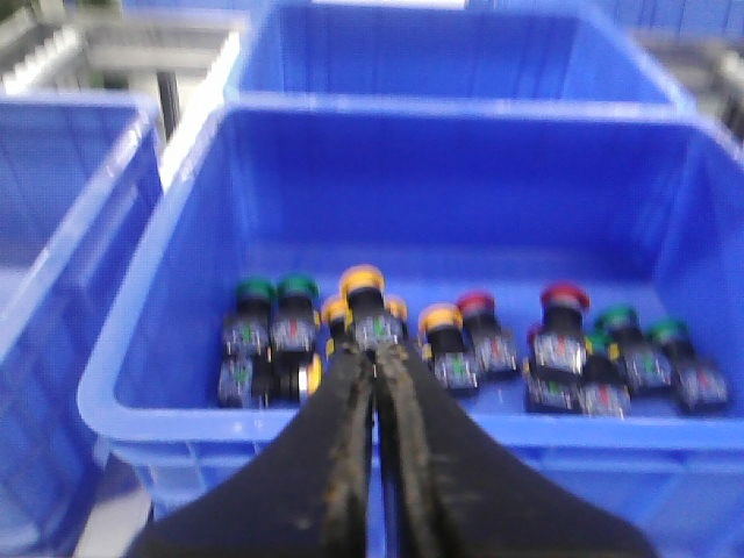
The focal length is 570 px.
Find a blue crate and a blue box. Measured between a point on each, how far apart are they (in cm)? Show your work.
Blue crate: pixel (78, 163), depth ≈ 51.3 cm
Blue box: pixel (546, 55), depth ≈ 76.2 cm
Gap in the image plane ≈ 52.6 cm
Depth gap = 76.2 − 51.3 = 24.9 cm
Distance = √(gap in the image plane² + depth gap²) = √(52.6² + 24.9²) = 58.2 cm
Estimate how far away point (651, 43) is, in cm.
111.3
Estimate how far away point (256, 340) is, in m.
0.45
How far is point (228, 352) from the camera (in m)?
0.45
